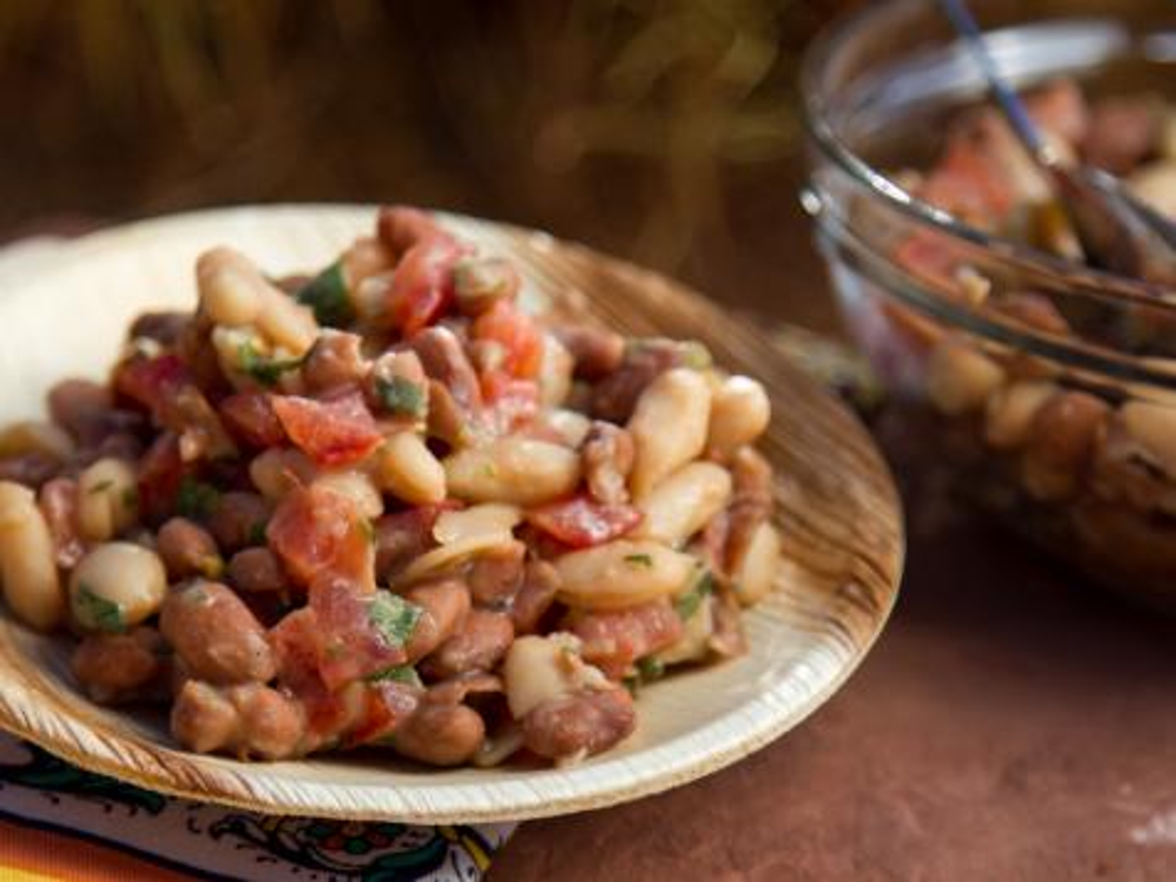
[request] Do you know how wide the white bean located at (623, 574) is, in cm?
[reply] I'd put it at 0.8 cm.
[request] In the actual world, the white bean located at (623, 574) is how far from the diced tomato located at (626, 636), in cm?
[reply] Around 0.7 cm.
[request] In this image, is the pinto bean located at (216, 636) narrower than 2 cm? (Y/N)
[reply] Y
